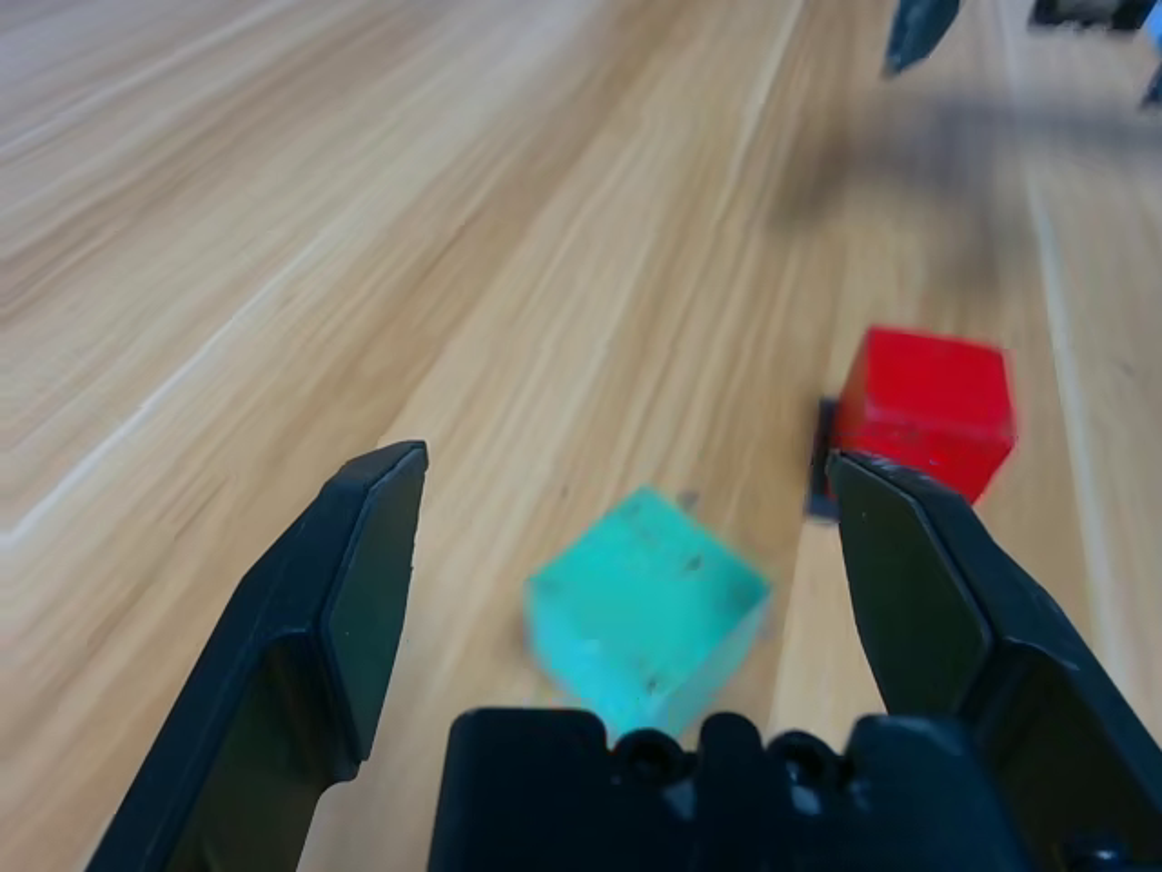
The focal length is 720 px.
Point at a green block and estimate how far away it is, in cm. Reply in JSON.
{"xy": [643, 616], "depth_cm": 15.3}
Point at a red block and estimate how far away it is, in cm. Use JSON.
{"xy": [926, 404], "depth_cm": 19.5}
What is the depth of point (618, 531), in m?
0.168
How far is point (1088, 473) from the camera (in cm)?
22.7
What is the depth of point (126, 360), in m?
0.270
